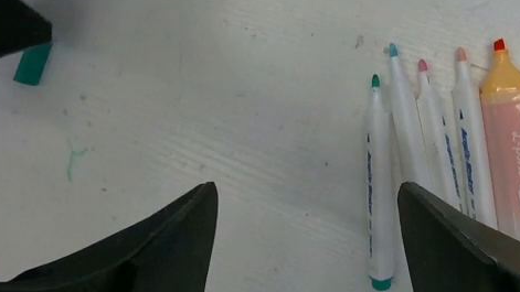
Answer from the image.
Q: how far is the teal cap near x=382, y=285 off the gripper centerline, left or right? Tell me briefly.
A: Roughly 38 mm right for the teal cap near x=382, y=285.
Q: Does aligning the hand with the white pen near x=465, y=93 involve moving right? Reply YES or NO.
A: YES
Q: how far forward along the approach axis is the white pen near x=465, y=93 relative to the finger tips
Tell me briefly.
A: About 67 mm along the axis.
